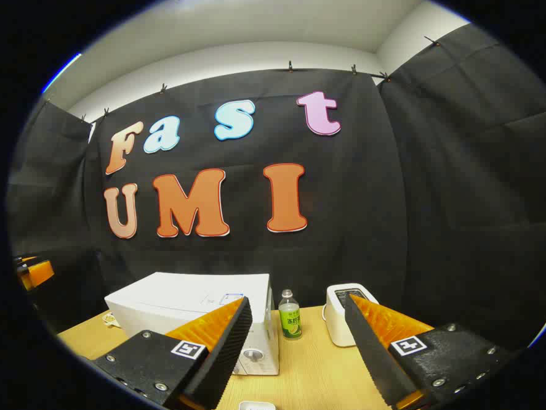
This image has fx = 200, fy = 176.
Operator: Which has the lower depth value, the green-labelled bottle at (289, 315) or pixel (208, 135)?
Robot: The green-labelled bottle at (289, 315).
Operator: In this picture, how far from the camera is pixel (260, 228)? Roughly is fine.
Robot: 0.82 m.
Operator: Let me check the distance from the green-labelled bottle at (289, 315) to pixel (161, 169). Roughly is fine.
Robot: 0.89 m.
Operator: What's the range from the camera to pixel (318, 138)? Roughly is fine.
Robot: 0.85 m.
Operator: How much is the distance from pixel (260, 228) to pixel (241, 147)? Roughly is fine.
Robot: 0.42 m.
